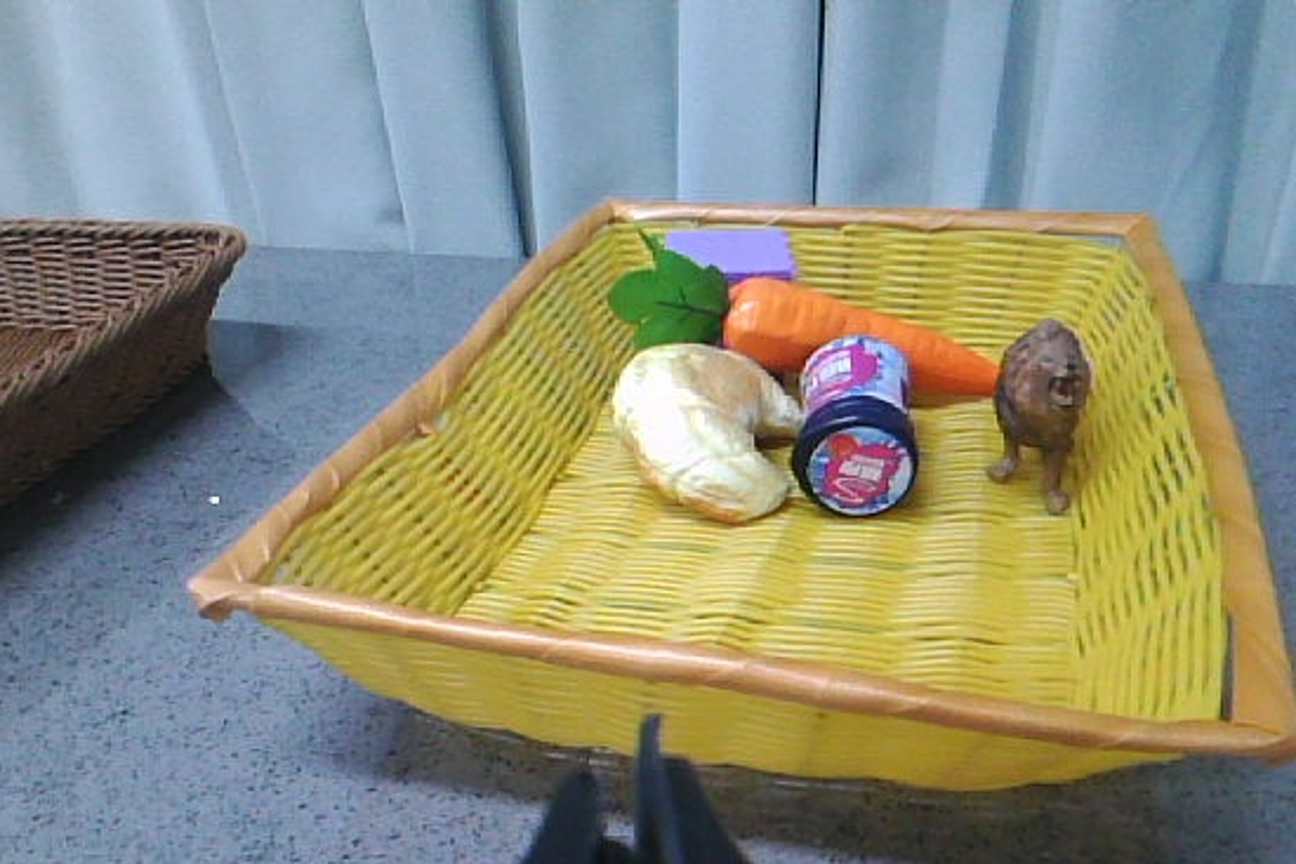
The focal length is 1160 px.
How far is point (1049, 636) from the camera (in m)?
0.400
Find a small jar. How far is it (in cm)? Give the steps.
Position in the image: (858, 448)
Opposite edges: (804, 424), (913, 424)
Size in pixels = 913 − 804 = 109 px
Real size ≈ 4.2 cm
Depth = focal length × real size ÷ size in pixels = 1160 × 4.2 ÷ 109 = 44.7 cm
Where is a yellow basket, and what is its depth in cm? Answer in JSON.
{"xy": [481, 559], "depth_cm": 44.7}
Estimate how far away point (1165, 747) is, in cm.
27.2
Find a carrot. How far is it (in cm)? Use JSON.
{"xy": [781, 318], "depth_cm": 51.4}
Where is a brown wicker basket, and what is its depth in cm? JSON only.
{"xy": [36, 330], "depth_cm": 68.8}
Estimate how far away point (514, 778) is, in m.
0.367
